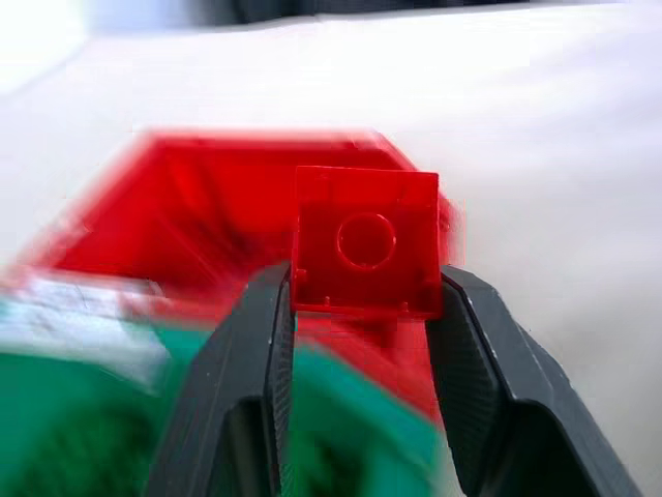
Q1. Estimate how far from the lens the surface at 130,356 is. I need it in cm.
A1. About 14.4 centimetres

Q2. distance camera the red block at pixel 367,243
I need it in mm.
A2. About 92 millimetres

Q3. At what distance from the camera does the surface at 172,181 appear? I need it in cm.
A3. About 23.8 centimetres

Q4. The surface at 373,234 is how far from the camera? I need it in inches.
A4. About 3.6 inches

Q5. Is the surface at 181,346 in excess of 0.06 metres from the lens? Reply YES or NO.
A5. YES

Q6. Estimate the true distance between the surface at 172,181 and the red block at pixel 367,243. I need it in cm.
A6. About 18.1 centimetres

